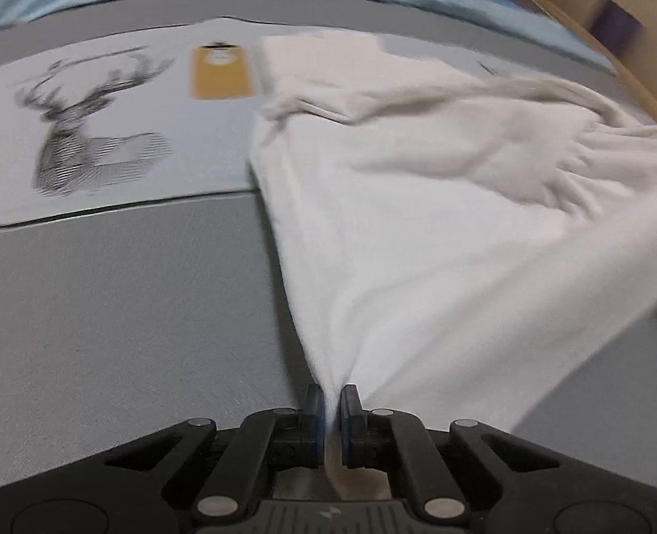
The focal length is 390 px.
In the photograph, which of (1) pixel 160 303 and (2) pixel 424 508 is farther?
(1) pixel 160 303

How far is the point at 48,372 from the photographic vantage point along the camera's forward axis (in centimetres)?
18.7

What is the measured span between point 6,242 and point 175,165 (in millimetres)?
154

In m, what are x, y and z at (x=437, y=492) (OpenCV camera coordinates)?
(0.020, 0.041, 0.061)

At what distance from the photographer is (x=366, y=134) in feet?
0.919

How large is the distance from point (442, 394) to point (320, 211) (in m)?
0.129

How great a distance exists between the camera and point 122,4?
459 mm

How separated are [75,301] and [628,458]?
1.494 feet

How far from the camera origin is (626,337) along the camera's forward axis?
29.6 cm

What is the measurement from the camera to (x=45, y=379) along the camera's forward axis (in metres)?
0.184

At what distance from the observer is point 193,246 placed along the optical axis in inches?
10.03

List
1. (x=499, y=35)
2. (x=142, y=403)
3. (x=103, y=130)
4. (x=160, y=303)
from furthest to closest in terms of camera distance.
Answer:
1. (x=499, y=35)
2. (x=103, y=130)
3. (x=160, y=303)
4. (x=142, y=403)

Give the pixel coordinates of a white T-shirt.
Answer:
(448, 244)

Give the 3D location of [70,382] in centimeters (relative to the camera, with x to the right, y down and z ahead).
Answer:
(-15.6, 6.6, 18.8)

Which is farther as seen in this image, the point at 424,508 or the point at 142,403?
the point at 142,403

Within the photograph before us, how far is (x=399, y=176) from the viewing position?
27.0cm

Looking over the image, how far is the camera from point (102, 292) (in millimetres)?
223

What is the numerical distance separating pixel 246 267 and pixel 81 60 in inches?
14.84
